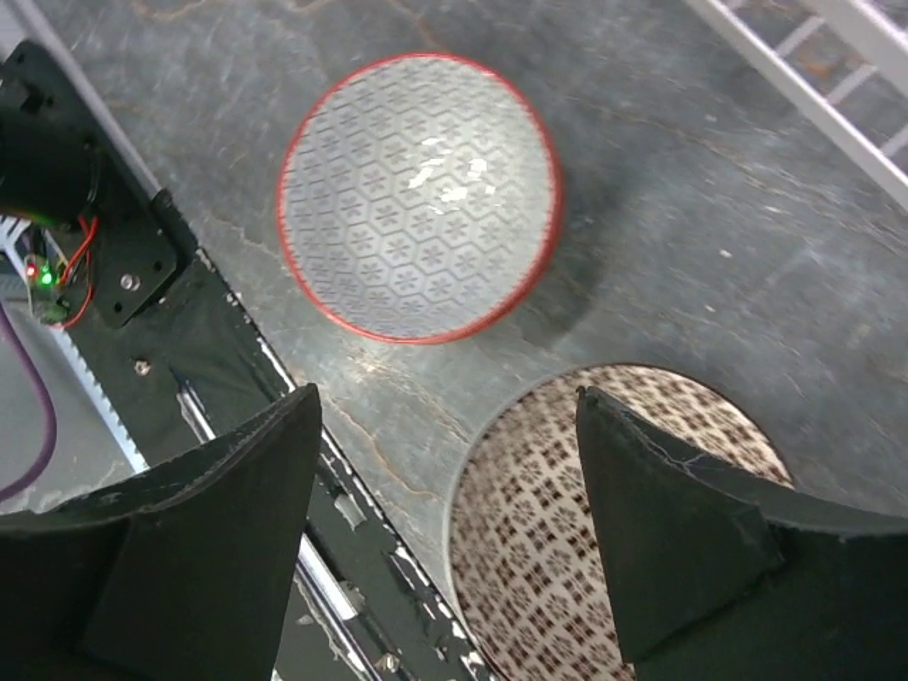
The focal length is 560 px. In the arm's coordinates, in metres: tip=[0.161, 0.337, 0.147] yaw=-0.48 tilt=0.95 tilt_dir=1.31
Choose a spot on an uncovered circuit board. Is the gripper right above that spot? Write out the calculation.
Uncovered circuit board: at (50, 277)
Going straight down, the gripper lands at: (527, 382)
Gap right in the picture ~ -0.313 m
Gap up in the picture ~ 0.066 m
Picture right, in the arm's axes = (cos(yaw), sin(yaw)) = (cos(-0.48), sin(-0.48)) = (0.887, -0.462)
Picture up, in the arm's axes = (-sin(yaw), cos(yaw)) = (0.462, 0.887)
Move = gap right * picture right + gap up * picture up = -0.313 * (0.887, -0.462) + 0.066 * (0.462, 0.887) = (-0.247, 0.203) m
Goal = tip + move = (0.161, 0.337) + (-0.247, 0.203) = (-0.086, 0.540) m
Distance to move = sqrt((-0.247)**2 + 0.203**2) = 0.320 m
Lined up (within 0.02 m)? 0.320 >= 0.02, so no
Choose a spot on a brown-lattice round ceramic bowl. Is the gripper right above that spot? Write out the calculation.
Brown-lattice round ceramic bowl: at (525, 546)
Going straight down, the gripper lands at: (527, 382)
Gap right in the picture ~ 0.009 m
Gap up in the picture ~ -0.063 m
Picture right, in the arm's axes = (cos(yaw), sin(yaw)) = (cos(-0.48), sin(-0.48)) = (0.887, -0.462)
Picture up, in the arm's axes = (-sin(yaw), cos(yaw)) = (0.462, 0.887)
Move = gap right * picture right + gap up * picture up = 0.009 * (0.887, -0.462) + (-0.063) * (0.462, 0.887) = (-0.021, -0.060) m
Goal = tip + move = (0.161, 0.337) + (-0.021, -0.060) = (0.140, 0.277) m
Distance to move = sqrt((-0.021)**2 + (-0.060)**2) = 0.064 m
Lined up (within 0.02 m)? 0.064 >= 0.02, so no
